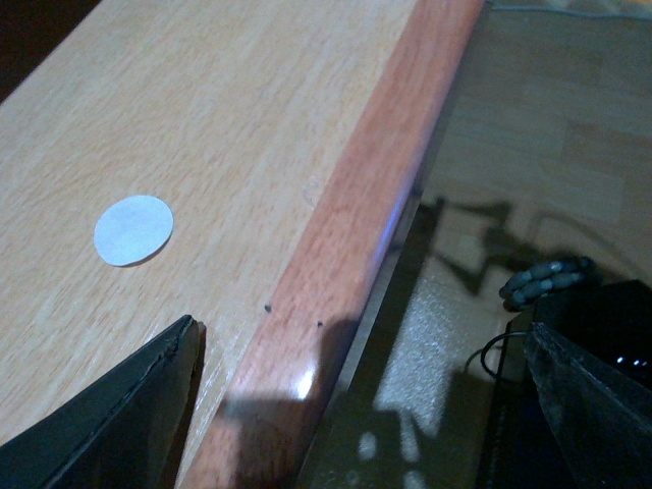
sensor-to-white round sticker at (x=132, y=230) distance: 126 mm.
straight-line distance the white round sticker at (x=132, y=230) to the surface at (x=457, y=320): 712 mm.
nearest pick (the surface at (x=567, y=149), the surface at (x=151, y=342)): The surface at (x=151, y=342).
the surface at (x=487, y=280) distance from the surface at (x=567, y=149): 374 mm.
